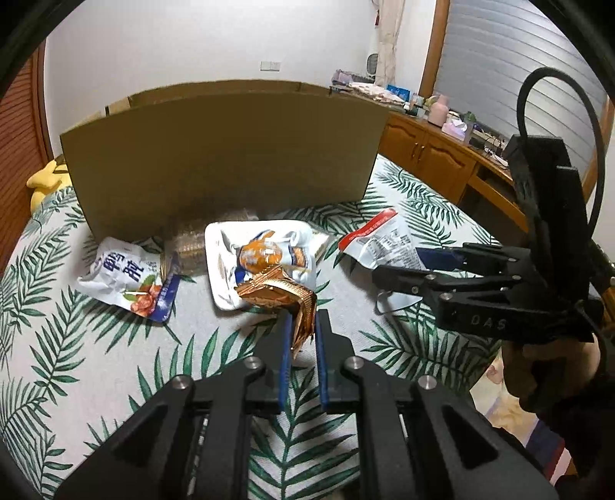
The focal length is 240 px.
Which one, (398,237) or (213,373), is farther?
(398,237)

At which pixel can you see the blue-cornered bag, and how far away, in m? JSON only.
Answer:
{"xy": [127, 281], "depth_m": 0.135}

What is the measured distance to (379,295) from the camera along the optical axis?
184mm

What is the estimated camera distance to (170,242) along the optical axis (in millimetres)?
167

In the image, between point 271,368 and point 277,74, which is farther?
point 277,74

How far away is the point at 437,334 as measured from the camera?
0.525 ft

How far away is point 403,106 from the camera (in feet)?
4.658

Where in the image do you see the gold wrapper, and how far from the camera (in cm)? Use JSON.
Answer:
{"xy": [277, 294], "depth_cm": 13.0}

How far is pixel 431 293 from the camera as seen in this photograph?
12.6cm

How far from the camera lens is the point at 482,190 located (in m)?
0.966

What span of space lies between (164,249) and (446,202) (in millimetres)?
399

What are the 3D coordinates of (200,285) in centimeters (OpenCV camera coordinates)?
(-8.0, 2.2, 16.6)

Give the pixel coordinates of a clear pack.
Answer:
[188, 250]

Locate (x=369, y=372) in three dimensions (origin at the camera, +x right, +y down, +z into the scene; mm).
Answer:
(23, 41, 74)

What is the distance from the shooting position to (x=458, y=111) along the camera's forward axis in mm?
1258

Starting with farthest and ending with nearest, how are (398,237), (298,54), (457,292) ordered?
(298,54) → (398,237) → (457,292)

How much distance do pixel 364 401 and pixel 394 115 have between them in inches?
68.27

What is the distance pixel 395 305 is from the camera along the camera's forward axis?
17.8 centimetres

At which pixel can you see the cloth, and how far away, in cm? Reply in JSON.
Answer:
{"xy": [115, 346], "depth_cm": 11.5}

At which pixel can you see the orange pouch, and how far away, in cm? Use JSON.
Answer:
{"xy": [261, 258], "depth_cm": 16.2}

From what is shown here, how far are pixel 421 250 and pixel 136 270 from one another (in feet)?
0.774

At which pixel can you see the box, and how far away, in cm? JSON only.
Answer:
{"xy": [227, 154], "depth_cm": 17.2}

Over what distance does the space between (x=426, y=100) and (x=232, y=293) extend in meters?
1.988
